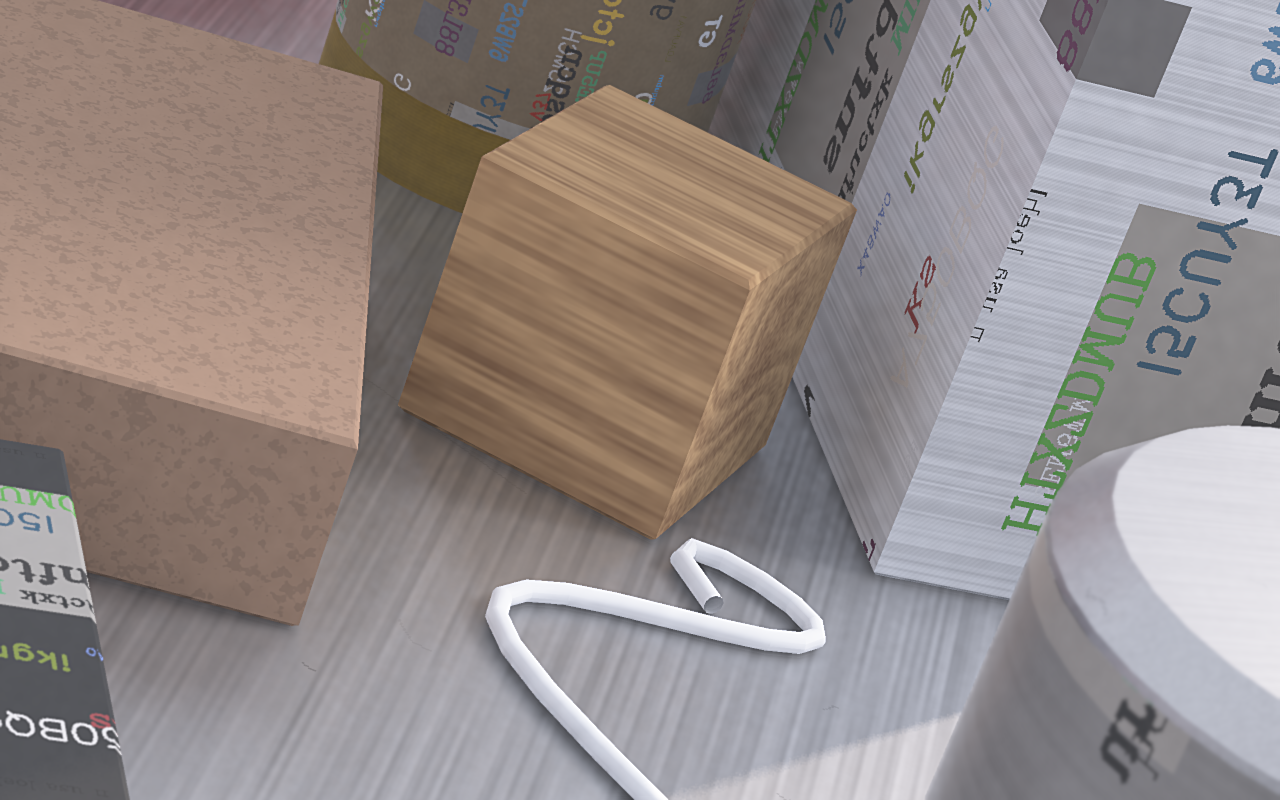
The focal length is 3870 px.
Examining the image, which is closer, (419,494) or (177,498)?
(177,498)

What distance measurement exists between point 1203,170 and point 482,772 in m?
0.137

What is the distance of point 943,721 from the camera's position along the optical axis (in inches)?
21.00

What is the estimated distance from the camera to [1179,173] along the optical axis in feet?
1.767

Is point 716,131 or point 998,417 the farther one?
point 716,131

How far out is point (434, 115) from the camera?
0.623 metres

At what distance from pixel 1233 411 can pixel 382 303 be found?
0.425ft

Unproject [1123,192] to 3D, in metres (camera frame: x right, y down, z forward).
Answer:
(0.067, -0.029, 0.539)

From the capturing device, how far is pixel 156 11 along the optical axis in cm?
66.0

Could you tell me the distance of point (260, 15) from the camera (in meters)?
0.673

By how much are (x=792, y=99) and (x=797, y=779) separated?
16.4 cm

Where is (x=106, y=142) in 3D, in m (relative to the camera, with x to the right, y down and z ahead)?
(-0.074, -0.036, 0.540)

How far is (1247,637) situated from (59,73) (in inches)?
11.38

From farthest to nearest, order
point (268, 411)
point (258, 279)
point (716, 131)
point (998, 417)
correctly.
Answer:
point (716, 131) > point (998, 417) > point (258, 279) > point (268, 411)

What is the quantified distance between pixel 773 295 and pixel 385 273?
0.258ft

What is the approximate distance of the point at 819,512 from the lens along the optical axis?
57.6cm

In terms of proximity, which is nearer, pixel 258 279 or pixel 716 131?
pixel 258 279

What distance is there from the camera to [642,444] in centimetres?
54.7

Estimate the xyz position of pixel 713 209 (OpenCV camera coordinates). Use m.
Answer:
(0.010, -0.027, 0.551)

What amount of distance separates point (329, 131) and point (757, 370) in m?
0.072

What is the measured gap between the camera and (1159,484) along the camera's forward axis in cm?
32.5

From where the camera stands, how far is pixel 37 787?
15.68 inches

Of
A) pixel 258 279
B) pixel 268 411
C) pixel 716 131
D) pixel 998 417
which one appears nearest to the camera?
pixel 268 411
